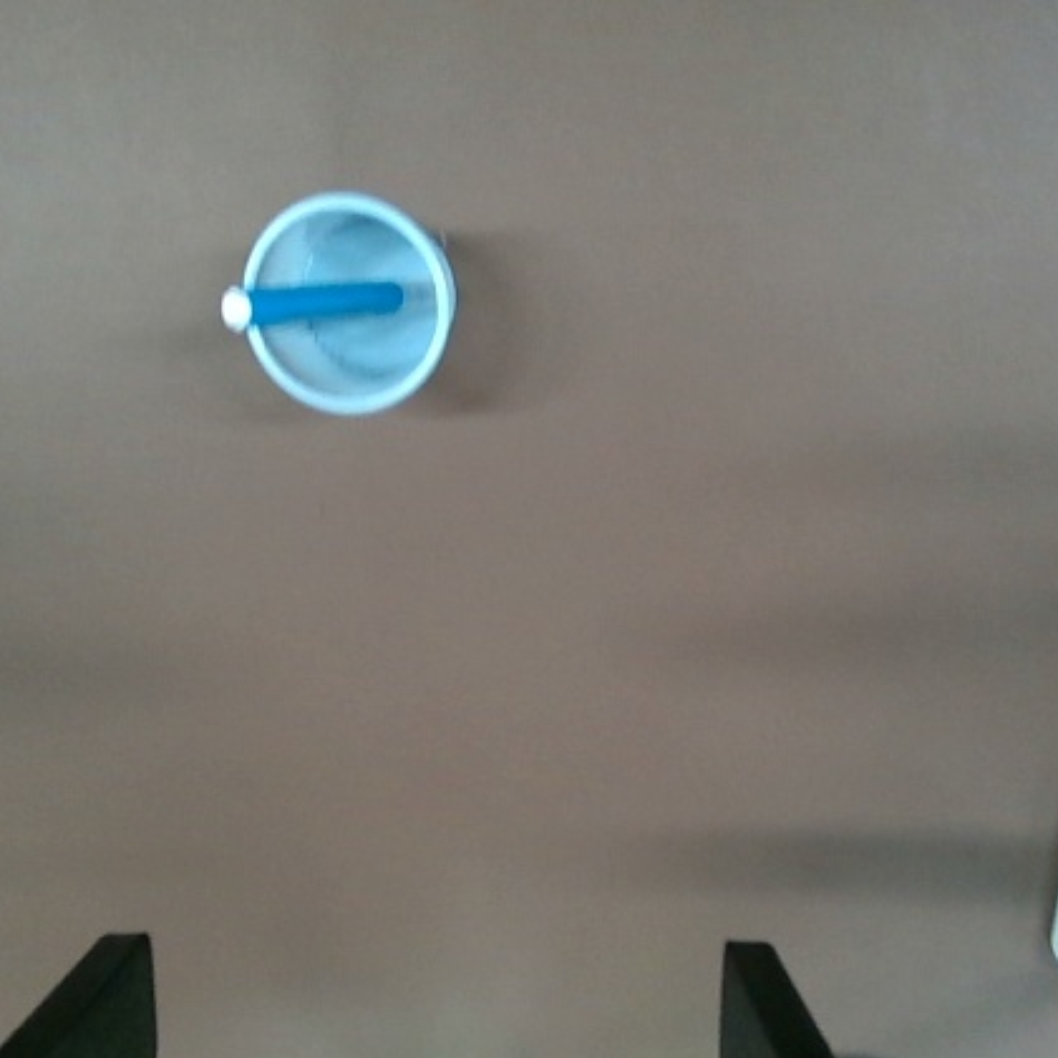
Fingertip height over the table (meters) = 0.402
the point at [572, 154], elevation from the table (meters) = 0.000
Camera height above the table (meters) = 0.535
